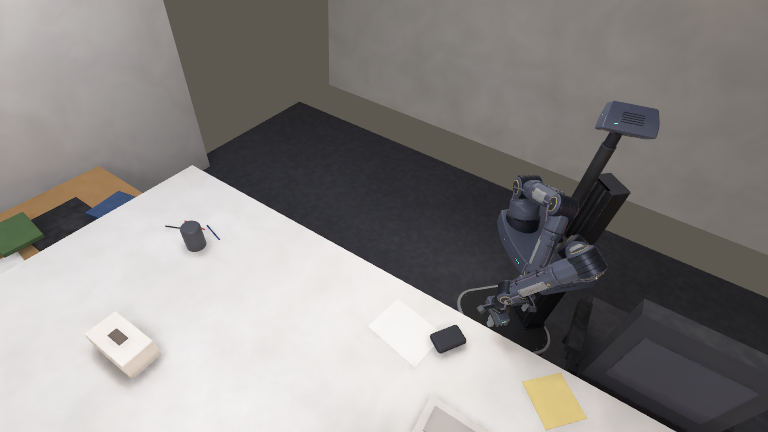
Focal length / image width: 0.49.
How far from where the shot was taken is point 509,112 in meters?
3.75

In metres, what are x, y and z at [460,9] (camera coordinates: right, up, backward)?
(0.681, 1.838, -3.449)

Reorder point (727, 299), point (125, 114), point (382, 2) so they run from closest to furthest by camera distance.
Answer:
point (125, 114) → point (727, 299) → point (382, 2)

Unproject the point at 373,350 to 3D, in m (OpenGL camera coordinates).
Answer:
(-0.043, -0.546, -1.574)

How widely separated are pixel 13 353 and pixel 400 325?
1.47m

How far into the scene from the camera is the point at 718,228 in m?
3.35

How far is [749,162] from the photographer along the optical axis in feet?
9.74

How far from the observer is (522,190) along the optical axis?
5.721 feet

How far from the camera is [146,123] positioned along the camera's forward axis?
277.5cm

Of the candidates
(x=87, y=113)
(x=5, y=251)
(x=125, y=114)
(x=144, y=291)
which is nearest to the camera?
(x=144, y=291)

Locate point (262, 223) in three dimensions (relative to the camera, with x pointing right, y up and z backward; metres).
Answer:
(-0.633, -0.039, -2.017)

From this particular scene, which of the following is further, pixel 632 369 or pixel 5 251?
pixel 5 251

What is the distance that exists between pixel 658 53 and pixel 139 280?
3.66m

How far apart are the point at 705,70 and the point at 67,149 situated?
14.279 feet

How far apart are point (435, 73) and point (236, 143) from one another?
2.09 m

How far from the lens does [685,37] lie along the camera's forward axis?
2753 millimetres

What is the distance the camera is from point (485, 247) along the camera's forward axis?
3.04 metres

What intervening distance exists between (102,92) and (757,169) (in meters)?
4.68

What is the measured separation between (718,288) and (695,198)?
0.80m

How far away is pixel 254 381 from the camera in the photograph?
1.45m

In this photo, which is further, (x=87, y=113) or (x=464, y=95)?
(x=464, y=95)

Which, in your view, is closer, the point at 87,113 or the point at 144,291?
the point at 144,291

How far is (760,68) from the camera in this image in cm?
263.9
